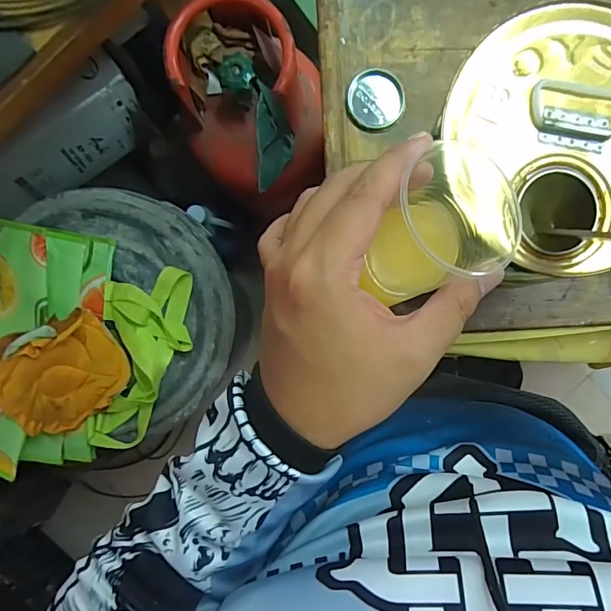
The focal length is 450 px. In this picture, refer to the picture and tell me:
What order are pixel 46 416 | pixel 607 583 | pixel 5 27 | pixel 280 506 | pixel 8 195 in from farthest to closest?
pixel 8 195, pixel 46 416, pixel 5 27, pixel 280 506, pixel 607 583

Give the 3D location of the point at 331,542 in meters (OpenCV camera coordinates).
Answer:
(0.015, 0.127, 0.227)

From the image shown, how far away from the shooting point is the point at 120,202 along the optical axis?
2.724ft

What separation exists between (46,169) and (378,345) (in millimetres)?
950

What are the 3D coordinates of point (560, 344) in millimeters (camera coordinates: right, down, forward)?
(310, 50, 505)

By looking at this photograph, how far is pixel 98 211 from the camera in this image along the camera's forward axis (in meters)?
0.818

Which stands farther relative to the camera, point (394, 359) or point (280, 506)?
point (280, 506)

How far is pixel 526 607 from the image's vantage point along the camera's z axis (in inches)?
6.20

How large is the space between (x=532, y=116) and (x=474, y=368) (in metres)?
1.043

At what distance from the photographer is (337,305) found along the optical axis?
179mm

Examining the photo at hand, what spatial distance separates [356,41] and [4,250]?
0.589 m

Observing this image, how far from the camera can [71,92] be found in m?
0.879

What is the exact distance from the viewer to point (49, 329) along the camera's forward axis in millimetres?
694

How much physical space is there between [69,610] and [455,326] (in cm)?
24.7

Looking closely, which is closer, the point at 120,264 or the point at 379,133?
the point at 379,133

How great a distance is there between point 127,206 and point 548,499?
0.790 meters

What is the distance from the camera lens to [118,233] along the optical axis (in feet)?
2.671

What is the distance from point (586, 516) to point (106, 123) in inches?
40.00

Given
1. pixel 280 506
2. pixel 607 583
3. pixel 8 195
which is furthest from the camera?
pixel 8 195

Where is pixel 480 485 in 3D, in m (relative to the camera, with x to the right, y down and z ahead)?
(0.095, 0.097, 0.223)

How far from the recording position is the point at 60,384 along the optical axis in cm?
73.6

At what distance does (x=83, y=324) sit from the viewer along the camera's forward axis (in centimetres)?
74.7

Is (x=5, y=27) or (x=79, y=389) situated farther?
(x=79, y=389)
